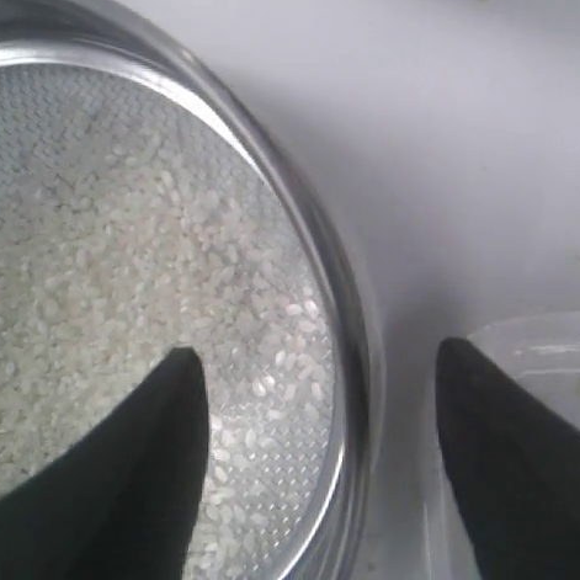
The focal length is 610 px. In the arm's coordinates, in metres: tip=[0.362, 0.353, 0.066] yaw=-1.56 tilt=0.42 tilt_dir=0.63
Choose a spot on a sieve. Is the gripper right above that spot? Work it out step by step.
Sieve: at (110, 217)
Going straight down, the gripper lands at: (346, 388)
Offset right in the picture ≈ -0.070 m
Offset up in the picture ≈ 0.043 m
Picture right, in the arm's axes = (cos(yaw), sin(yaw)) = (cos(-1.56), sin(-1.56)) = (0.011, -1.000)
Picture up, in the arm's axes = (-sin(yaw), cos(yaw)) = (1.000, 0.011)
Move = offset right × picture right + offset up × picture up = -0.070 × (0.011, -1.000) + 0.043 × (1.000, 0.011) = (0.042, 0.070) m
Goal = tip + move = (0.362, 0.353) + (0.042, 0.070) = (0.404, 0.423) m
Distance to move = √(0.042² + 0.070²) = 0.082 m
Lined up (within 0.02 m)? 0.082 ≥ 0.02, so no
